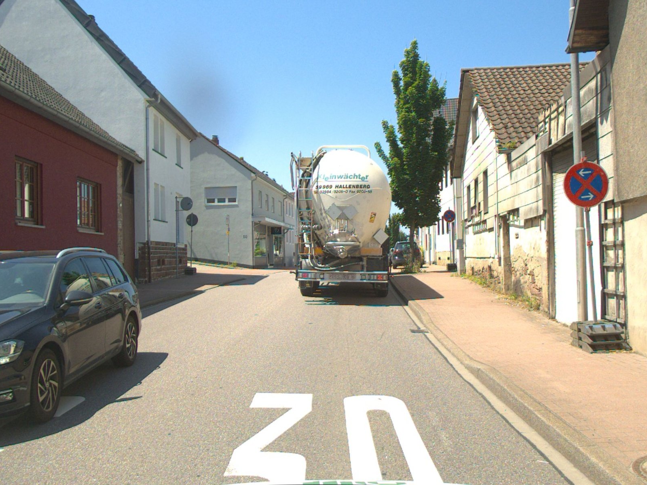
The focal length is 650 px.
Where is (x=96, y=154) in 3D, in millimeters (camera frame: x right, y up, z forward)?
(-6934, 2573, 19919)

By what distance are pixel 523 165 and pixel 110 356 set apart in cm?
1009

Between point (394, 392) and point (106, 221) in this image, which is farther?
point (106, 221)

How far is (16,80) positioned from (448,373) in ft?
43.6

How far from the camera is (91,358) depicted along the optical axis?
683 cm

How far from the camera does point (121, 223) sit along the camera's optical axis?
2236 centimetres

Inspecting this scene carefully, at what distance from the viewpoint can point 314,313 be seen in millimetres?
14121

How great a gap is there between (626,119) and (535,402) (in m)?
4.08

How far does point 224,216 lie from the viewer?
1894 inches

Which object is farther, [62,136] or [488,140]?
[488,140]

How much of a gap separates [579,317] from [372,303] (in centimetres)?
633

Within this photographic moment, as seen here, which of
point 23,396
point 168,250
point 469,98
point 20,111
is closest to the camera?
point 23,396

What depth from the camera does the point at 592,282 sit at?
10.4 m

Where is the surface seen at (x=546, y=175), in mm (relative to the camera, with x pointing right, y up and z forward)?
(4272, 1224, 12527)

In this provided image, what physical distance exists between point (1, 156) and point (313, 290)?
858 centimetres

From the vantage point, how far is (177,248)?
1183 inches

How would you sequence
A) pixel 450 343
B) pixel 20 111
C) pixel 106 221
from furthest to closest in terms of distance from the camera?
1. pixel 106 221
2. pixel 20 111
3. pixel 450 343

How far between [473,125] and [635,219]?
14.5 metres

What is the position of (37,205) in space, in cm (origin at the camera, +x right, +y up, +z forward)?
(-705, 86, 1602)

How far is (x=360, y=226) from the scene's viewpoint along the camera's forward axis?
16.1 m

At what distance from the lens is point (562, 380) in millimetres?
6702

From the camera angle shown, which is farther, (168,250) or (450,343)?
(168,250)

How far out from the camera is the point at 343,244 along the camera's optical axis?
1564cm
